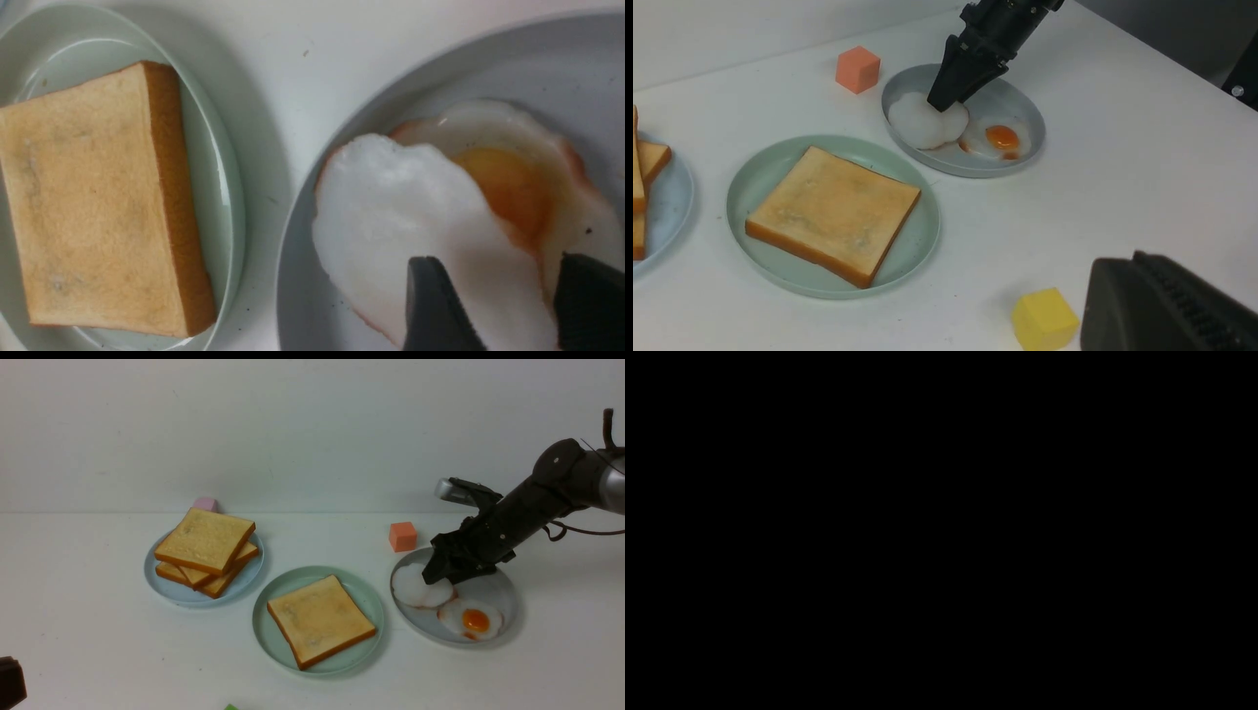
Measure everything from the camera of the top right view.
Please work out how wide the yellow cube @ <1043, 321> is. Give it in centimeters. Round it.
~5cm.
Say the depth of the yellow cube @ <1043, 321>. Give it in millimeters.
~473mm.
